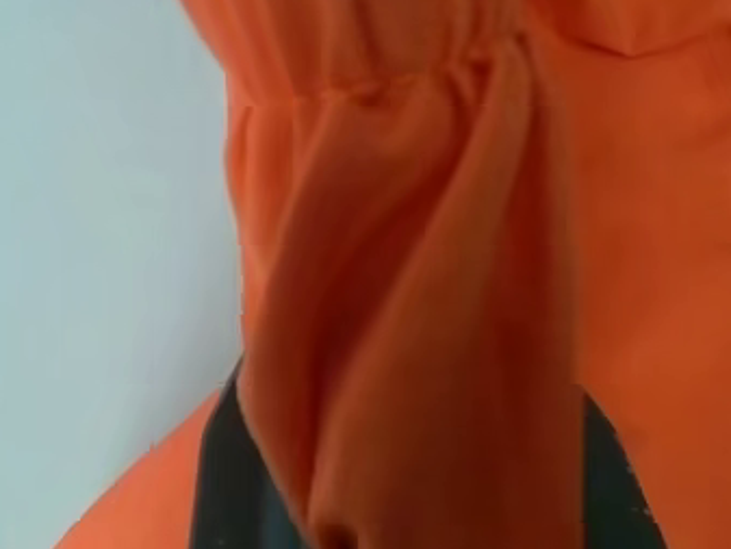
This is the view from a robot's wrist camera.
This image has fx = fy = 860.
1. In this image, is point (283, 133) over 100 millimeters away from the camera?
no
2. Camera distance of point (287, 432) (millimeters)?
That's 68 millimeters.
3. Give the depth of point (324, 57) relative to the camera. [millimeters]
About 67 millimeters.
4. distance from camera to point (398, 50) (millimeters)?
Roughly 66 millimeters from the viewpoint.
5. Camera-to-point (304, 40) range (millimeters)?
It's about 66 millimeters away.
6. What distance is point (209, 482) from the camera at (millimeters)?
It's 67 millimeters away.
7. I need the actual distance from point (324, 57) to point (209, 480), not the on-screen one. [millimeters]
Just about 34 millimeters.
